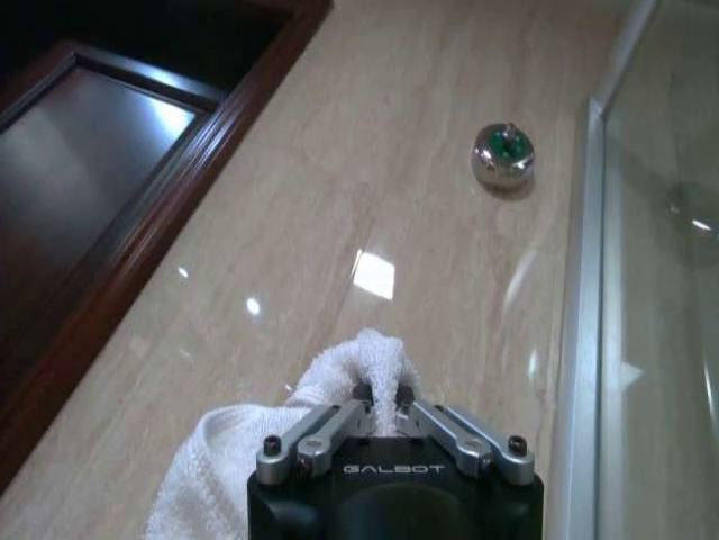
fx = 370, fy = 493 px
- viewer distance to the metal knob at column 503, row 154: 534 mm
- farther item, pixel column 37, row 285 vs pixel column 251, row 374: pixel column 37, row 285
- pixel column 636, row 377 depth: 353 mm
- foreground pick, pixel column 557, row 379 vs pixel column 518, row 48: pixel column 557, row 379
- pixel column 61, row 64 camera range: 873 mm
- measured depth of pixel column 44, row 37: 907 mm
- 3D distance between pixel column 61, row 64 and pixel column 251, row 374: 895 mm
- estimated 3D distance, the metal knob at column 503, row 154 to pixel column 44, row 37: 1121 mm
